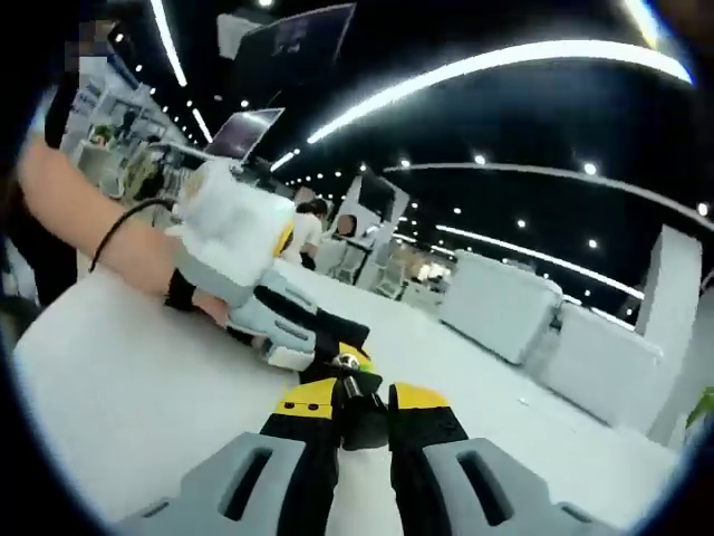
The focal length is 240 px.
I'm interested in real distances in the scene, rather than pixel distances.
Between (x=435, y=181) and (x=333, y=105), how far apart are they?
2.442 m

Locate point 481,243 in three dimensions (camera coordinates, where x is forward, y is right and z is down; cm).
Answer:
(472.6, 250.8, -55.2)

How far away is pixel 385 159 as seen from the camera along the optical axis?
415.3 centimetres

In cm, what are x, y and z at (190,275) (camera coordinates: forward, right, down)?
(11.3, -10.7, 0.4)

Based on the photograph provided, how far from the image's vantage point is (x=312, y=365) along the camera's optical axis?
158 millimetres

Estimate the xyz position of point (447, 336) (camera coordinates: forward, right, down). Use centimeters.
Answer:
(61.6, 22.7, 19.0)

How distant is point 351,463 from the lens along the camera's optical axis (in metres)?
0.101

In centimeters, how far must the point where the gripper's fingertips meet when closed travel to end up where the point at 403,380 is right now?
14.2

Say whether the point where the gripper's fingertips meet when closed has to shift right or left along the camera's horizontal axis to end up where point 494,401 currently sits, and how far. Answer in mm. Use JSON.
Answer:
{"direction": "right", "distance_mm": 179}

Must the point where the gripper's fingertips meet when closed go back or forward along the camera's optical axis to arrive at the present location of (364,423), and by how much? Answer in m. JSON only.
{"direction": "back", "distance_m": 0.040}

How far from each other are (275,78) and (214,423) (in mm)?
3891

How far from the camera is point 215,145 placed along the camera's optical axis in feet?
2.104

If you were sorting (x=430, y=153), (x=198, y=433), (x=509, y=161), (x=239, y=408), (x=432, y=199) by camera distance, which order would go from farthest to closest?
(x=432, y=199) → (x=430, y=153) → (x=509, y=161) → (x=239, y=408) → (x=198, y=433)

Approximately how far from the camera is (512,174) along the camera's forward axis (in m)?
2.896

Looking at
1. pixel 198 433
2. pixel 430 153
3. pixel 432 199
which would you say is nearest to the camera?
pixel 198 433

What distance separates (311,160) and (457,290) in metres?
5.084

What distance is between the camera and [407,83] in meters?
1.756

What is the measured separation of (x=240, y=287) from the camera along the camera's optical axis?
0.123 m

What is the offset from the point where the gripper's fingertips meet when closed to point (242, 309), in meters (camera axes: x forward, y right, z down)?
(0.006, -0.091, -0.029)

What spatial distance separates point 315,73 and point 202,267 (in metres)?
3.346

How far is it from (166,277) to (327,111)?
3869 millimetres

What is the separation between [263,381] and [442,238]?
514.3cm

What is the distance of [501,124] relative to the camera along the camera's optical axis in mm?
2074

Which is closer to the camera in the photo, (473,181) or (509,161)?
(509,161)

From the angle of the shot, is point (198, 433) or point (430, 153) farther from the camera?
point (430, 153)

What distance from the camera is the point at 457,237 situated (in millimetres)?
4848

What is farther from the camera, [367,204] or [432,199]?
[432,199]
